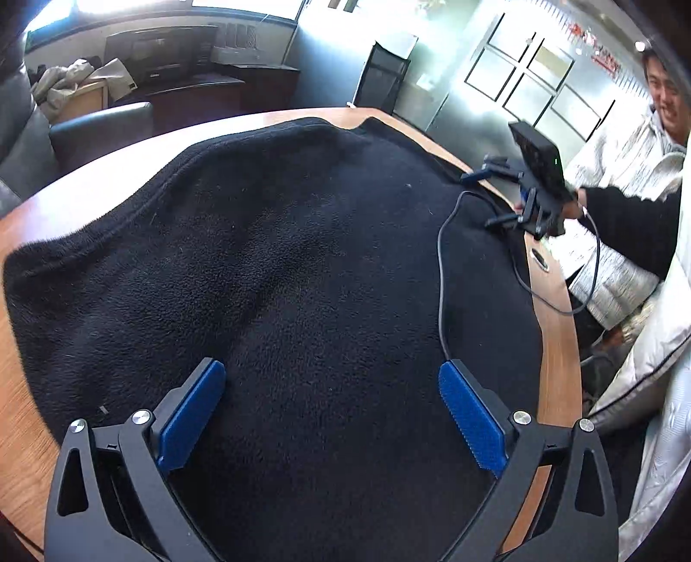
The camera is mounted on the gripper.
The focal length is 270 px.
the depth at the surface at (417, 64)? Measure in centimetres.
It's 135.6 centimetres away.
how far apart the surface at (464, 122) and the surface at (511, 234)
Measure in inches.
Estimated: 67.4 inches.
